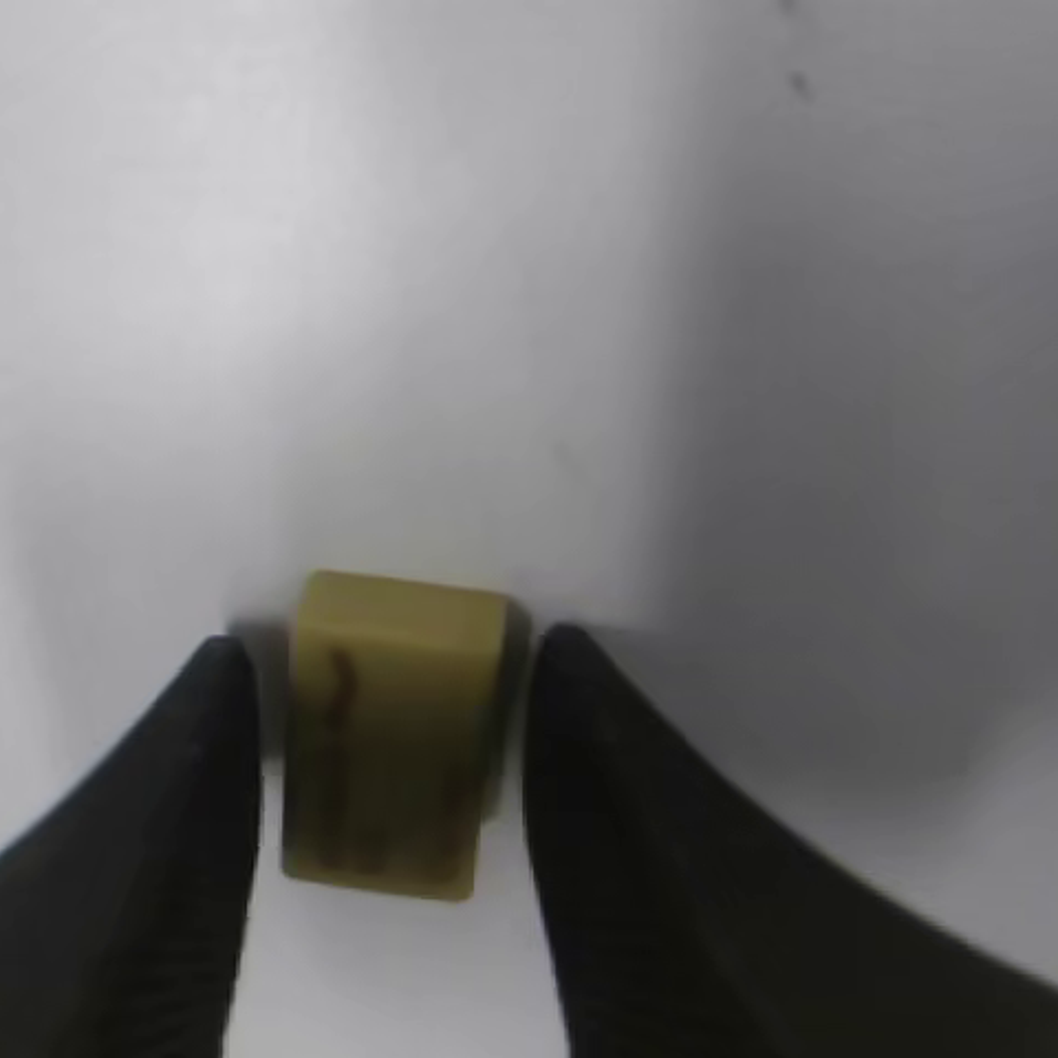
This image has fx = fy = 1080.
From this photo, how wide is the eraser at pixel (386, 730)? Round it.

2 centimeters

